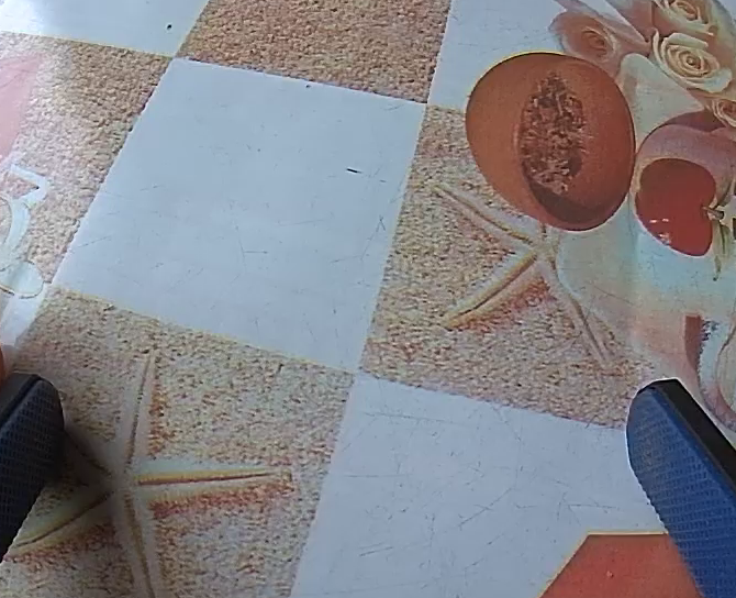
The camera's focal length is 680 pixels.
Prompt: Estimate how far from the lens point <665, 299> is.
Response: approx. 13.0 cm

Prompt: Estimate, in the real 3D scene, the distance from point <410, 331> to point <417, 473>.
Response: approx. 2.7 cm

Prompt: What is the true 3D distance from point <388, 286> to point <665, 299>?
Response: approx. 5.7 cm

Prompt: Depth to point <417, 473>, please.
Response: approx. 11.4 cm

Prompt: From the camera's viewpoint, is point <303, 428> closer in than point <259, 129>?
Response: yes

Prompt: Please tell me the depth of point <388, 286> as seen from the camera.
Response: approx. 12.9 cm

